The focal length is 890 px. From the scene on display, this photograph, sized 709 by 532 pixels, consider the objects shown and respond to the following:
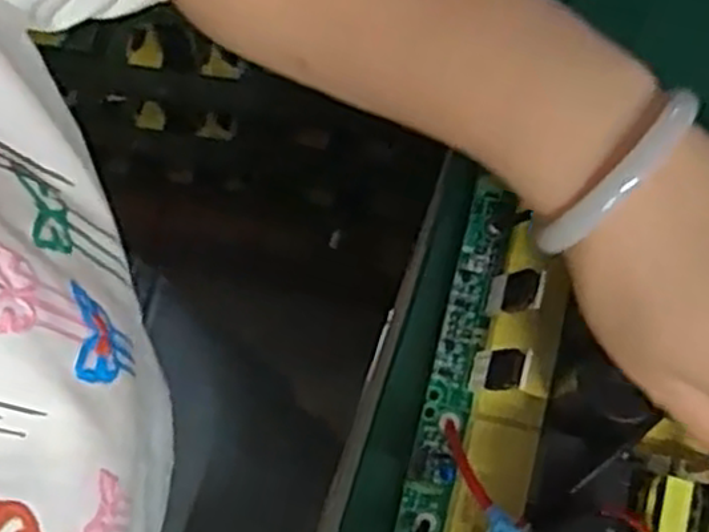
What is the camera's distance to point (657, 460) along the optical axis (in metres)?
0.334

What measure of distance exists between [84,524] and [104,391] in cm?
3.9

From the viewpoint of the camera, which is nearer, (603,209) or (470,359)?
(603,209)

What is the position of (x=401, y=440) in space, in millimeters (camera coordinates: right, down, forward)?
(19, 70, 352)

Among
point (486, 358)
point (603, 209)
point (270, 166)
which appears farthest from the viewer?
point (270, 166)

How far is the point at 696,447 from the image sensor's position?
1.110 ft

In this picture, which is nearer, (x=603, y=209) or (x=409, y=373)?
(x=603, y=209)

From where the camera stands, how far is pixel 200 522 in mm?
483

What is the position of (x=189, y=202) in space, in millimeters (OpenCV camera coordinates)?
(-183, -68, 1006)

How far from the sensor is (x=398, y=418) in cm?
35.7

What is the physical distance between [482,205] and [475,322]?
1.96 inches

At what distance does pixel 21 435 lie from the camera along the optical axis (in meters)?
0.243

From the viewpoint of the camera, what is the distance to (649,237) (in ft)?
0.857

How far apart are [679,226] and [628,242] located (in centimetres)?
1.5

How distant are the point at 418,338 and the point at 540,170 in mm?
115

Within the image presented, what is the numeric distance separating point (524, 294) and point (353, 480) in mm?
106

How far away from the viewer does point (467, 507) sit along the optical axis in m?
0.333

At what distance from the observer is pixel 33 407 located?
244 mm

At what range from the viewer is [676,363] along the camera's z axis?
0.865ft

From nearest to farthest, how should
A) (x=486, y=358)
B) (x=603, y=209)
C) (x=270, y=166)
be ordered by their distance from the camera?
(x=603, y=209)
(x=486, y=358)
(x=270, y=166)

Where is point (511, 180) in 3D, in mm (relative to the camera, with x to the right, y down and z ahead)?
(49, -26, 278)

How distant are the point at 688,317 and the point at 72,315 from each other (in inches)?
7.04

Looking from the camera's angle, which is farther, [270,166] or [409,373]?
[270,166]
